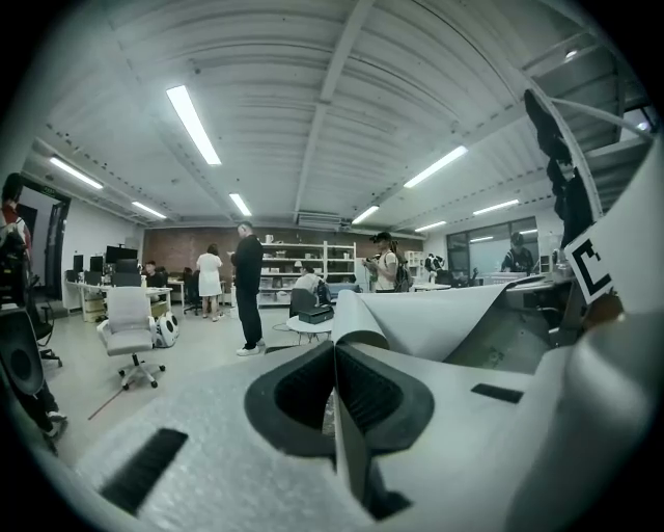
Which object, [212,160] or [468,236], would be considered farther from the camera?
[468,236]

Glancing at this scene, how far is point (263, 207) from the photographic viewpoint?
4.132 meters

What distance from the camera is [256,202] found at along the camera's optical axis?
148.34 inches

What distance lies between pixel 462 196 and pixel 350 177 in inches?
114.34

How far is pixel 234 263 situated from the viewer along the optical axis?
68.55 inches

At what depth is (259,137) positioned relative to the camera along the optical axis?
167.5cm

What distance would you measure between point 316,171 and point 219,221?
12.009ft

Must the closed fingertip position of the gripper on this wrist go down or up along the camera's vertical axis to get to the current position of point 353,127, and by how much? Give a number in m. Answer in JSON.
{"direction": "up", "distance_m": 1.796}

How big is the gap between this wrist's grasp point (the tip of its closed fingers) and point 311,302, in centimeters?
232.6

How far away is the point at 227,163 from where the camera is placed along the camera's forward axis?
82.50 inches

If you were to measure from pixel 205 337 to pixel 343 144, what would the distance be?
3.681 m

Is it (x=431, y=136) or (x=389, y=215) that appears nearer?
(x=431, y=136)

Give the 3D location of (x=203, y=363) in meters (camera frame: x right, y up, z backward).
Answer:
(-1.531, -1.173, -1.368)

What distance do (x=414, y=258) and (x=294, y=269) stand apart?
4154 mm

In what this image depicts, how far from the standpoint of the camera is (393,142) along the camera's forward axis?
5.972 feet

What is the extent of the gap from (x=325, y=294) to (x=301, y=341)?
2.727 feet

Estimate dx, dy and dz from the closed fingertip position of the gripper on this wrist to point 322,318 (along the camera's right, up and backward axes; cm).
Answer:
(-9.3, -37.9, -111.0)

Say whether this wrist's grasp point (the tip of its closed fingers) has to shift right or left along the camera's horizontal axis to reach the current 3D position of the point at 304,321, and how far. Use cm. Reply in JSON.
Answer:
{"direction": "left", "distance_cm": 23.8}

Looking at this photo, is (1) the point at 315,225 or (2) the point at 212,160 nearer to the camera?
(2) the point at 212,160

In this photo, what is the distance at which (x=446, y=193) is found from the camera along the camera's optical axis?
305.8cm

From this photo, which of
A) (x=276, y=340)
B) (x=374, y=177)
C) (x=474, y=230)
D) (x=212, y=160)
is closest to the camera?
(x=212, y=160)

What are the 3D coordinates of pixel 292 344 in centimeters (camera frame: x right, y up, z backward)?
(-60.8, -119.4, -216.1)

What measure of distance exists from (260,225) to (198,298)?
276.5 centimetres

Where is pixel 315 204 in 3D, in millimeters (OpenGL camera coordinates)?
(-458, 1648, -4104)

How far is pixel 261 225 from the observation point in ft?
15.296

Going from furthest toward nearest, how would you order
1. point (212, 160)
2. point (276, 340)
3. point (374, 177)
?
point (374, 177)
point (276, 340)
point (212, 160)

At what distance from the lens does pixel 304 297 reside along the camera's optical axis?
235.6cm
